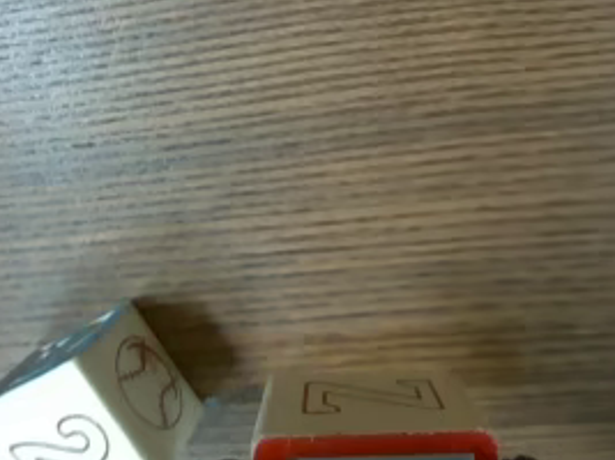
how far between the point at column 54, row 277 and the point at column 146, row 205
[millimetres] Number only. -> 29
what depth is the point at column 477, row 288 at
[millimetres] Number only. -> 159
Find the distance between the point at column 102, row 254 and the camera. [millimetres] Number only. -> 171
